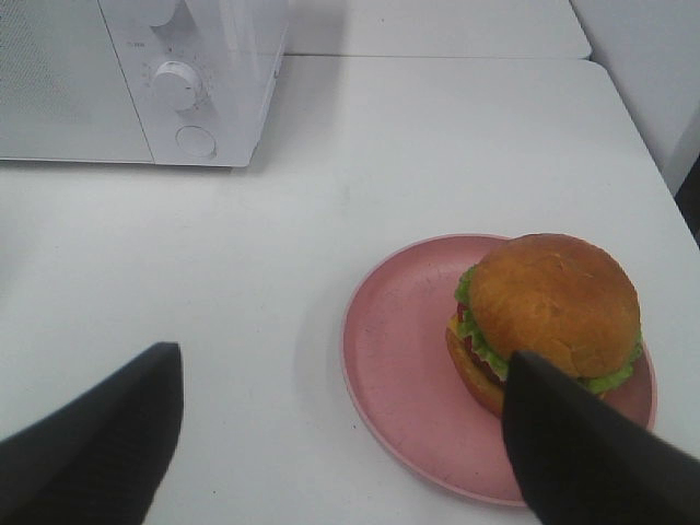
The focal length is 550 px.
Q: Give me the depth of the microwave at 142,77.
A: 46 cm.
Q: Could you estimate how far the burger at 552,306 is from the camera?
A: 29 cm.
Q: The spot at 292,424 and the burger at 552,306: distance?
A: 19 cm.
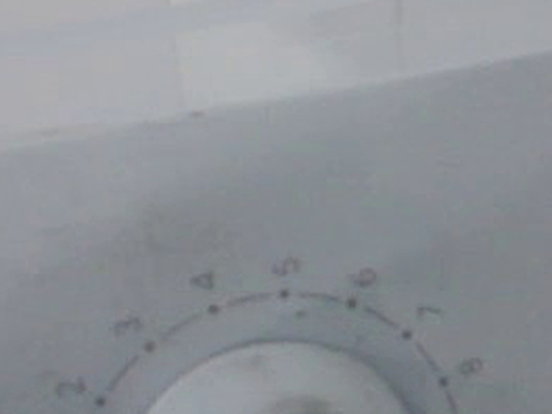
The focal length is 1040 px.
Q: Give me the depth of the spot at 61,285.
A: 12 cm.
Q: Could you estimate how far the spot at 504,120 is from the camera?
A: 12 cm.
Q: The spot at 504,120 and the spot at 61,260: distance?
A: 5 cm.
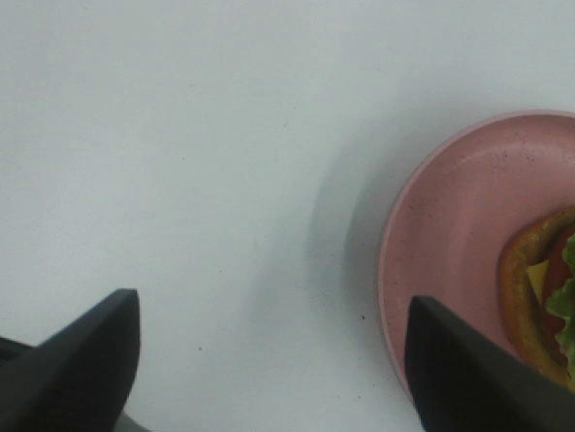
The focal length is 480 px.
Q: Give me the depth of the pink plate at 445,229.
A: 28 cm.
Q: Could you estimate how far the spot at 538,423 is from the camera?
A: 7 cm.
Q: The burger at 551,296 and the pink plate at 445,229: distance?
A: 7 cm.
